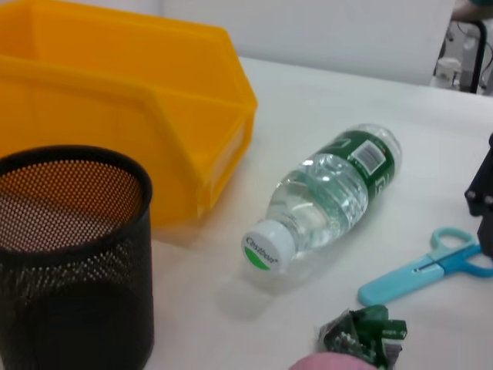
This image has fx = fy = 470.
Give me the width of the white cap, please. 3.2 centimeters
nearer the camera? the white cap or the pen holder The pen holder
